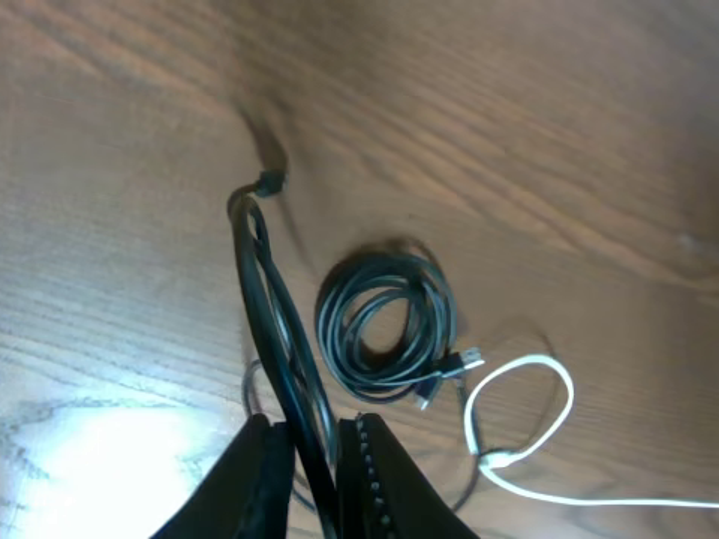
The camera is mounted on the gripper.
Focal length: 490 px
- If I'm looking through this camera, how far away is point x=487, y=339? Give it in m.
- 0.39 m
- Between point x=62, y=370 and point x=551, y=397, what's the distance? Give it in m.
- 0.37 m
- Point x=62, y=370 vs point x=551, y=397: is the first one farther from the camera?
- nope
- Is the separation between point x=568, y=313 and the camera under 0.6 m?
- yep
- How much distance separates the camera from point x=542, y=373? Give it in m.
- 0.41 m
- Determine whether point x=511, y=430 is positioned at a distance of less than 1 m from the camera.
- yep
